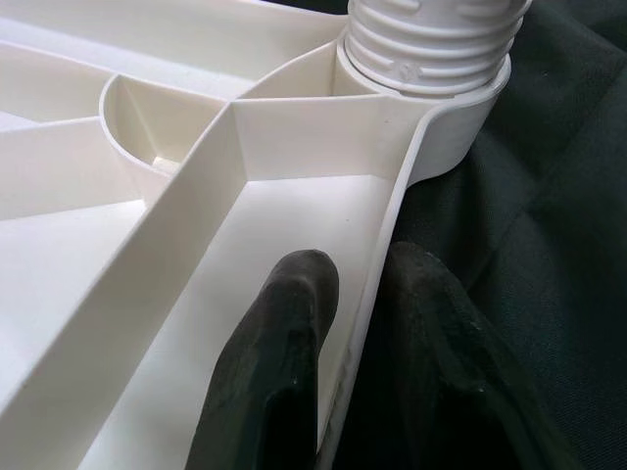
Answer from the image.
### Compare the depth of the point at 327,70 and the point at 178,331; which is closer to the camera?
The point at 178,331

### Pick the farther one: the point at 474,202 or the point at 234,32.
The point at 234,32

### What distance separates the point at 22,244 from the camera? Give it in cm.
14.0 centimetres

